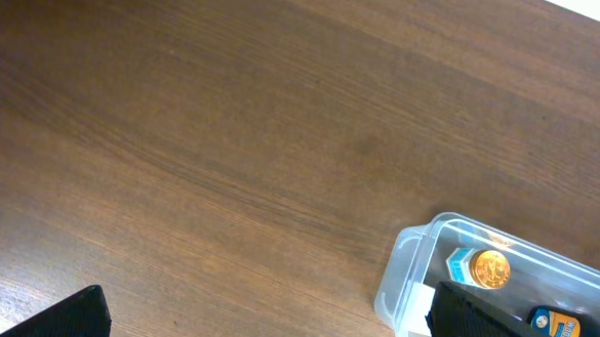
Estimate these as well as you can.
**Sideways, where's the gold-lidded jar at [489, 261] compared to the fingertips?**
Right: 8.8 inches.

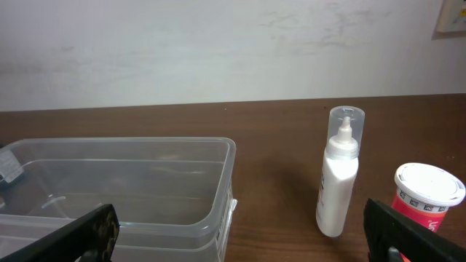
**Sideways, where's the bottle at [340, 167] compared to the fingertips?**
Right: 4.0 inches.

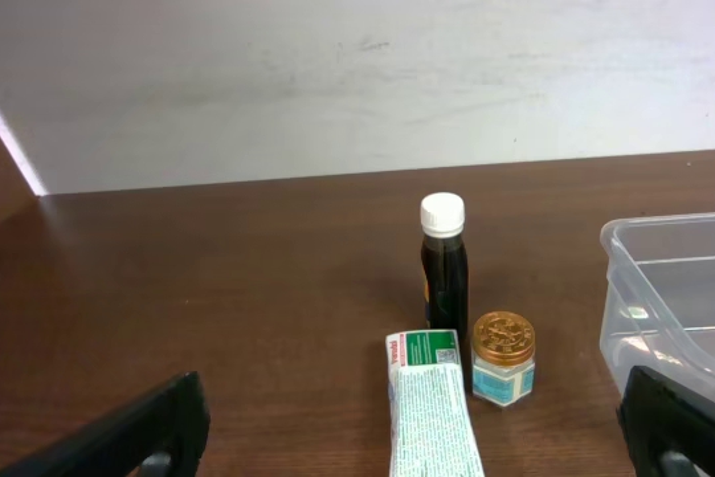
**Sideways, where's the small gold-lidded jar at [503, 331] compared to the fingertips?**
Right: 2.1 inches.

